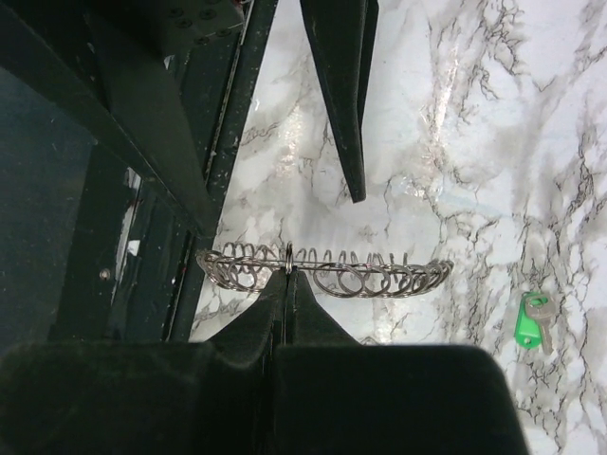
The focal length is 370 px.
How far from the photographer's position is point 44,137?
0.394 metres

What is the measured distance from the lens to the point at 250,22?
35.8 cm

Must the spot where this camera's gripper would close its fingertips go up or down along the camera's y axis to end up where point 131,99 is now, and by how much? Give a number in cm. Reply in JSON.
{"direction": "up", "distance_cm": 6.2}

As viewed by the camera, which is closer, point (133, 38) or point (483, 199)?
point (133, 38)

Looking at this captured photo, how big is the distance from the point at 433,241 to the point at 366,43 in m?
0.228

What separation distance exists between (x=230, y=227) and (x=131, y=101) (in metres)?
0.248

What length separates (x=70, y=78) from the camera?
10.1 centimetres

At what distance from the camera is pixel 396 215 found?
0.339 m

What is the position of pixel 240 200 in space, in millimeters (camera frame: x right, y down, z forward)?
(-64, -28, 363)

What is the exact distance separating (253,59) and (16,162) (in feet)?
0.927

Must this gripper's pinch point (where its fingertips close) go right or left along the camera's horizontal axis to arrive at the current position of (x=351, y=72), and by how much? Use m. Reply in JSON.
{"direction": "right", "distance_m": 0.019}

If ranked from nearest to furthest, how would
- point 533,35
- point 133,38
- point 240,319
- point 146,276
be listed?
point 240,319, point 133,38, point 533,35, point 146,276

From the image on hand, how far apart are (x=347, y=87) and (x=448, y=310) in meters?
0.277

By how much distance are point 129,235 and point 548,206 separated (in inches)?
15.64

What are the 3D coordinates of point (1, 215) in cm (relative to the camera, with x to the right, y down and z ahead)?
(-33.5, -1.5, 40.4)

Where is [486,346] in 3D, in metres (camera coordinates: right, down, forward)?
(0.161, 0.104, 0.330)

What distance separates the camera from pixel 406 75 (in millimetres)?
335

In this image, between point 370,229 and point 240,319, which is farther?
point 370,229

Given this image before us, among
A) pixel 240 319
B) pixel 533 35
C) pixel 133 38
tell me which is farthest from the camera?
pixel 533 35

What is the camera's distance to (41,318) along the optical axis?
1.309 ft

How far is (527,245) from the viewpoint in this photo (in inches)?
12.69

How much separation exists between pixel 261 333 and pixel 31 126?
1.449 ft

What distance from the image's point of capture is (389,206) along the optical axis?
340 mm

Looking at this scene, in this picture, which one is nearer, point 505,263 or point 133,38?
point 133,38

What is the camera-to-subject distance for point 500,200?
325mm

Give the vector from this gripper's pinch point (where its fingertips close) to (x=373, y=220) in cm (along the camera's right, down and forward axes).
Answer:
(6.8, -2.8, 19.4)

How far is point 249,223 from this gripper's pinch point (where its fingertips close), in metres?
0.220
